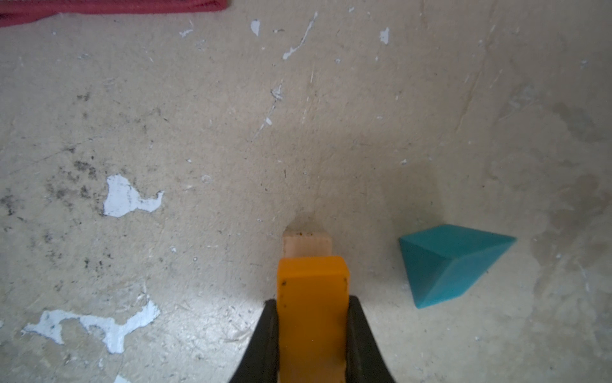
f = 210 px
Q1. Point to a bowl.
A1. Can't see any bowl

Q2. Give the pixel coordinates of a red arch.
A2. Red arch not found

